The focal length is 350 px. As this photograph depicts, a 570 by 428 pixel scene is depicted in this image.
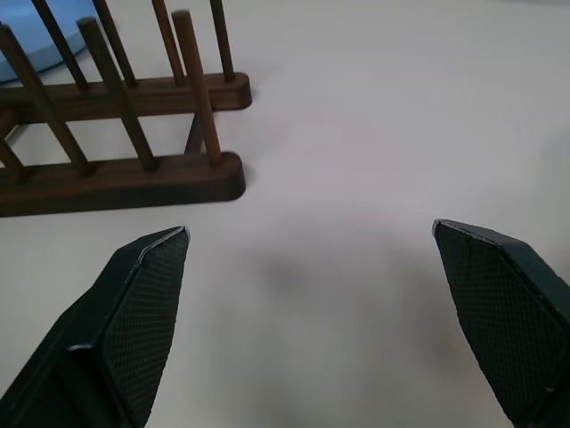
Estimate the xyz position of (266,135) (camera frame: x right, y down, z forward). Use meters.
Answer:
(-0.010, -0.054, 0.243)

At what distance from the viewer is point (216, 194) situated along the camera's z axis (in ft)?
0.660

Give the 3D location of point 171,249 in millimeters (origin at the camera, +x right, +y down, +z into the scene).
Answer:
(-27, 9, 88)

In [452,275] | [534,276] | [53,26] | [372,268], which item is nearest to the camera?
[534,276]

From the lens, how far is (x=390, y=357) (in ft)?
0.437

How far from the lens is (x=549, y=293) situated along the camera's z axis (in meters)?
0.061

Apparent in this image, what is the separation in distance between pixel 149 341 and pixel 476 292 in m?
0.073

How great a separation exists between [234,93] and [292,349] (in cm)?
19.0

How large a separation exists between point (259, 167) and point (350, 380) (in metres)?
0.134

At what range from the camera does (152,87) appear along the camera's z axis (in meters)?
0.265

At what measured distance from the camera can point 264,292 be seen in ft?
0.522

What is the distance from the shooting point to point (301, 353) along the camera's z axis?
5.55 inches

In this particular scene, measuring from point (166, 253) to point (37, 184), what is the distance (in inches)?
6.41

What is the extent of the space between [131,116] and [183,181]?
42 mm

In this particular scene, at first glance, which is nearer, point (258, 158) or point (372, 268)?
point (372, 268)

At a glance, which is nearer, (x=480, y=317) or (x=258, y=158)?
(x=480, y=317)

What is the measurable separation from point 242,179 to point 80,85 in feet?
0.528

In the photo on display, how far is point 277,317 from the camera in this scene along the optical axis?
15.1 centimetres

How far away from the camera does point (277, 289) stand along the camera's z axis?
161 mm

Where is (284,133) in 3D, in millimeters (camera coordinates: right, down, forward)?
(2, -55, 242)

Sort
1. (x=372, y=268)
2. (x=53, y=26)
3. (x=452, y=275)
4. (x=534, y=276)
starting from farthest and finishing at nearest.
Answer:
(x=53, y=26) → (x=372, y=268) → (x=452, y=275) → (x=534, y=276)

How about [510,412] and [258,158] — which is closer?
[510,412]

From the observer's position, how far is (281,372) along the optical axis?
135 mm
